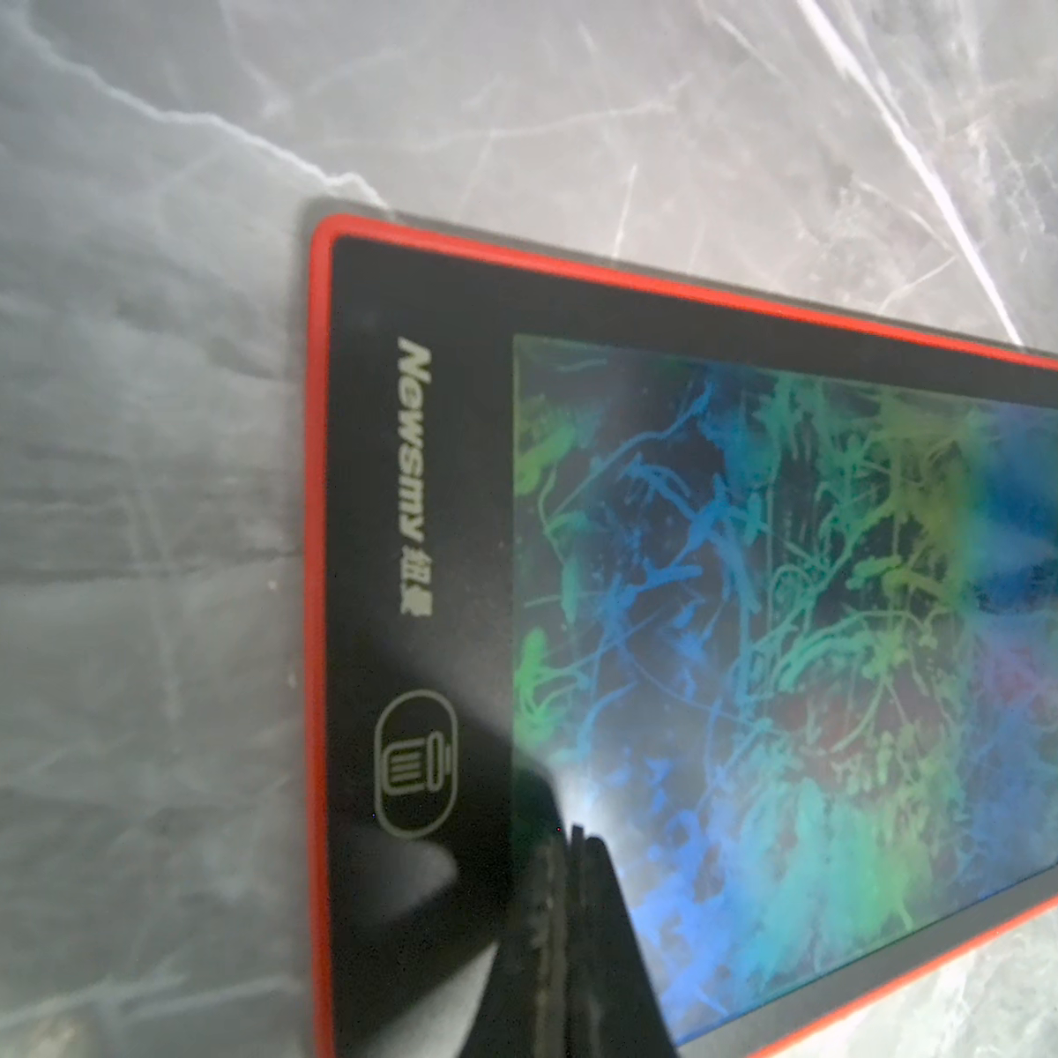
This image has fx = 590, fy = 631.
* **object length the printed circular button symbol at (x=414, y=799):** 0.021 meters
